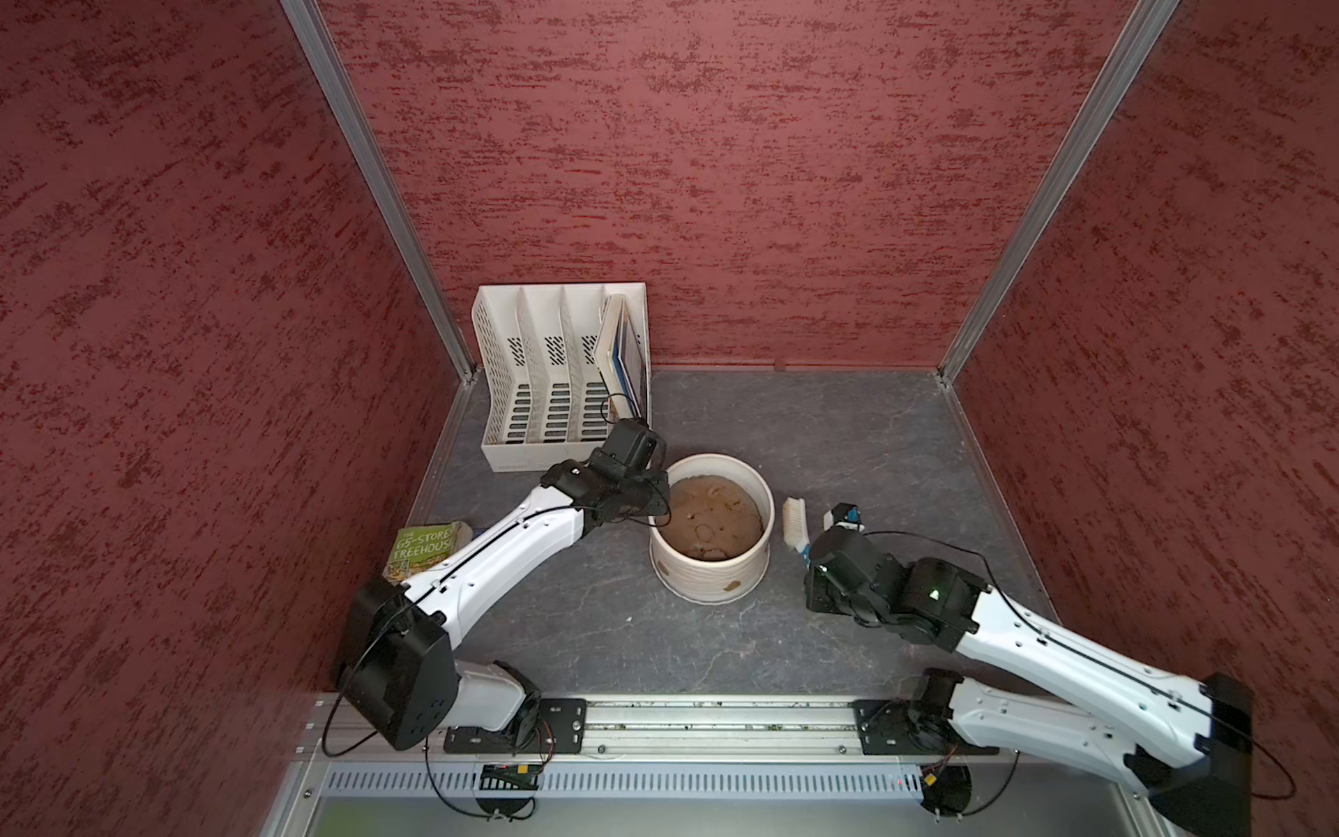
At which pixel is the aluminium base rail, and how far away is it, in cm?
(618, 730), 76.6 cm
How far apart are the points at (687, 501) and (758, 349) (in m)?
0.509
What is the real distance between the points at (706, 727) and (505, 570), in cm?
48.0
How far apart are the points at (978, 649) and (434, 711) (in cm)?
50.9
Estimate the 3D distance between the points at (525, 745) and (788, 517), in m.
0.516
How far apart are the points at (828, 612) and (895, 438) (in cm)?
55.6
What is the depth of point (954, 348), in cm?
119.7
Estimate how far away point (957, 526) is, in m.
0.979
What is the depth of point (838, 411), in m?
1.162
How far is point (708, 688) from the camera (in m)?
0.794
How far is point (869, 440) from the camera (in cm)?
110.7
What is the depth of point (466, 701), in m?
0.536
